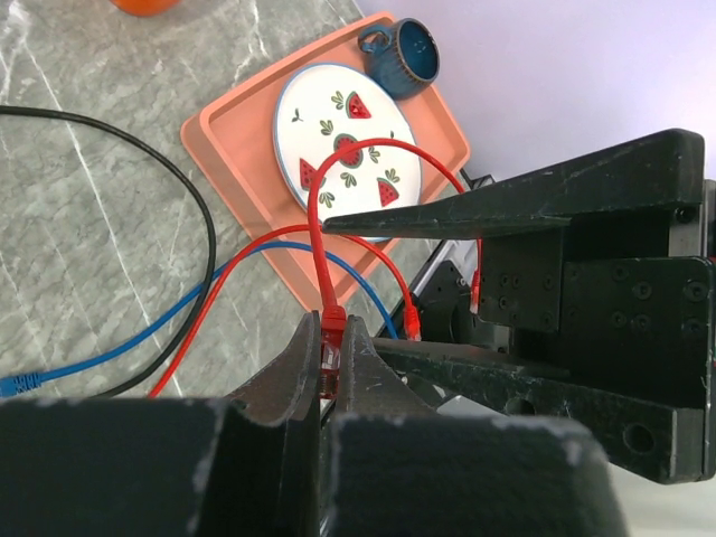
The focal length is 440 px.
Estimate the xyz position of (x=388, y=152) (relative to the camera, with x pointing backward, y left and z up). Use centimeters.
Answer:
(-53.7, -4.0, 14.5)

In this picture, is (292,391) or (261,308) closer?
(292,391)

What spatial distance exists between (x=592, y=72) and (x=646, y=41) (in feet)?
0.192

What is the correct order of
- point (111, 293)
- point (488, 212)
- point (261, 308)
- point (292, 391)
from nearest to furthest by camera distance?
point (292, 391) < point (488, 212) < point (111, 293) < point (261, 308)

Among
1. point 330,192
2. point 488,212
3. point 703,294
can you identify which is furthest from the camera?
point 330,192

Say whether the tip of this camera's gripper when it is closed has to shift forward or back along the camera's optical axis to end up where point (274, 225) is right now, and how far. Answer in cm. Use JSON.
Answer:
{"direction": "forward", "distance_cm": 26.4}

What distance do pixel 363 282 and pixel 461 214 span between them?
30.6 centimetres

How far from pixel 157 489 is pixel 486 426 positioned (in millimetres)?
24

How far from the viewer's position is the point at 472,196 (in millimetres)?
151

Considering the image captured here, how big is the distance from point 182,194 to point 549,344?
1.135 ft

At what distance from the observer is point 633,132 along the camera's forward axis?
0.541m

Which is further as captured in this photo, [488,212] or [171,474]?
[488,212]

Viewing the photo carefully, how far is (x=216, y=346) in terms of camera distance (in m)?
0.400

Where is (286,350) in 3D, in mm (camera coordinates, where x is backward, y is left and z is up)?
(-107, 17, -19)

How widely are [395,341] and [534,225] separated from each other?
0.212 ft

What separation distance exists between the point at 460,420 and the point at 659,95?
0.617 m

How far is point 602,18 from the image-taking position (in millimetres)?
478

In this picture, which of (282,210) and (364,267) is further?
(364,267)

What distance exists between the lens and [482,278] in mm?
201

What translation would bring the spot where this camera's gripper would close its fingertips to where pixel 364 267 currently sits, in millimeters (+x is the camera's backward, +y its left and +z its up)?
(-330, -14, 21)

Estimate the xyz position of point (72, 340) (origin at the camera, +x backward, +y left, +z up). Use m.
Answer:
(-0.332, 0.218, -0.053)

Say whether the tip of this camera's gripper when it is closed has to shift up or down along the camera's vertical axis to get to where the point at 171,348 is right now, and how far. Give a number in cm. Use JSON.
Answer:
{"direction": "down", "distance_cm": 4.7}

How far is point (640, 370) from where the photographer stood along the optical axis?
130 mm

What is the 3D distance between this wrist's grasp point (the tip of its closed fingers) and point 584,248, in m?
0.090

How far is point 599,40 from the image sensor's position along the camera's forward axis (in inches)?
19.44

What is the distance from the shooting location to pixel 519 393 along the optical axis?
140 mm

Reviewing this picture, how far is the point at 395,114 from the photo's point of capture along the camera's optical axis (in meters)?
0.549
